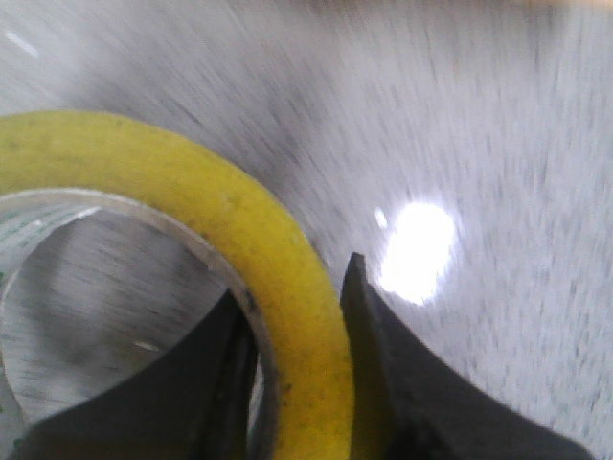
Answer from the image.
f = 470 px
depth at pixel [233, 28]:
7 inches
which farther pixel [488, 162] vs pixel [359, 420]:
pixel [488, 162]
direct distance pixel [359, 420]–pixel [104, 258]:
5 inches
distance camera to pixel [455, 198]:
7 inches
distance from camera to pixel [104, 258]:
7 inches
